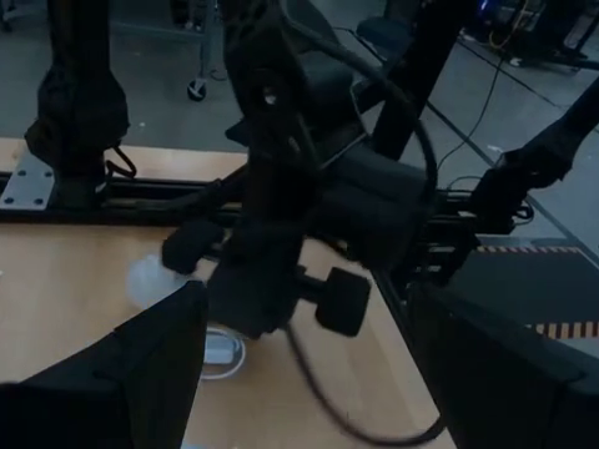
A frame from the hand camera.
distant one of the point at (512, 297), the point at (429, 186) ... The point at (512, 297).
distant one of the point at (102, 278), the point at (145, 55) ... The point at (145, 55).
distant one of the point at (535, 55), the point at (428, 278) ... The point at (535, 55).
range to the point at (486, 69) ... 4.73 m.
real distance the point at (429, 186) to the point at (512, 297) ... 1.72 m.
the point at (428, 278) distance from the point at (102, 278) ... 0.50 m.
